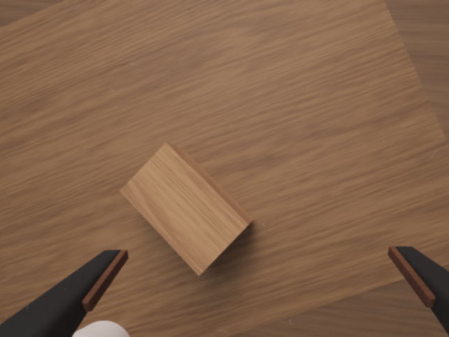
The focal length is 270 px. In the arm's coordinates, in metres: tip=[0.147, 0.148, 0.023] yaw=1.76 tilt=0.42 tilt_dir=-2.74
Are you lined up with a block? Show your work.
Block: pixel (186, 206)
Spot straight below the gripper: (271, 218)
Gap right in the picture ≈ -0.058 m
Gap up in the picture ≈ 0.012 m
Picture right, in the arm's axes = (cos(yaw), sin(yaw)) = (cos(1.76), sin(1.76)) = (-0.188, 0.982)
Picture up, in the arm's axes = (-sin(yaw), cos(yaw)) = (-0.982, -0.188)
Move = gap right × picture right + gap up × picture up = -0.058 × (-0.188, 0.982) + 0.012 × (-0.982, -0.188) = (-0.001, -0.059) m
Target = tip + move = (0.147, 0.148) + (-0.001, -0.059) = (0.146, 0.089) m
Length of the move = √((-0.001)² + (-0.059)²) = 0.059 m
Lined up (within 0.02 m)? 0.059 ≥ 0.02, so no
